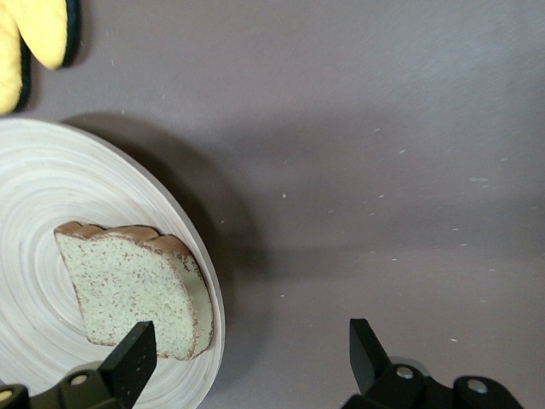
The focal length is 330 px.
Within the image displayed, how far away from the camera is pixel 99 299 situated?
0.955ft

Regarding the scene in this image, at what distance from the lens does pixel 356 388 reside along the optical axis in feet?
0.941

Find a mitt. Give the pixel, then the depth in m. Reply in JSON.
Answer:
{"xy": [38, 35], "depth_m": 0.252}

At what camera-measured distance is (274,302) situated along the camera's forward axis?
28.2 cm

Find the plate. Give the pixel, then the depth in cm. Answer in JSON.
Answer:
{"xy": [51, 188], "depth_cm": 28.5}

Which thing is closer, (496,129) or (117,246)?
(496,129)

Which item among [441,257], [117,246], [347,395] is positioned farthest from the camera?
[347,395]

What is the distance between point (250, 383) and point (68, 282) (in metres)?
0.205

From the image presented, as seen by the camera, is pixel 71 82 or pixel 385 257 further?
pixel 71 82

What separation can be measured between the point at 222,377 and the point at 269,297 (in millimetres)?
108

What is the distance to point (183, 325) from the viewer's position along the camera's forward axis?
250 millimetres

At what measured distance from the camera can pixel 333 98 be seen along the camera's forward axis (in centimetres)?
22.5

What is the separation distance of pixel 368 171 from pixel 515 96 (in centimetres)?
9.8

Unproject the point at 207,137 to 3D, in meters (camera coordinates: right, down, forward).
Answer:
(-0.052, -0.053, 0.255)

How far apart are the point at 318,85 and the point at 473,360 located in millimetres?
240

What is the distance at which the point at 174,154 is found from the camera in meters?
0.266

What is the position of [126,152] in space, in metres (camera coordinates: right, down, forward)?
(-0.125, -0.045, 0.278)

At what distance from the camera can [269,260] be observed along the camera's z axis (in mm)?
272

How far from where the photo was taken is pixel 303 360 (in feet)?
0.958
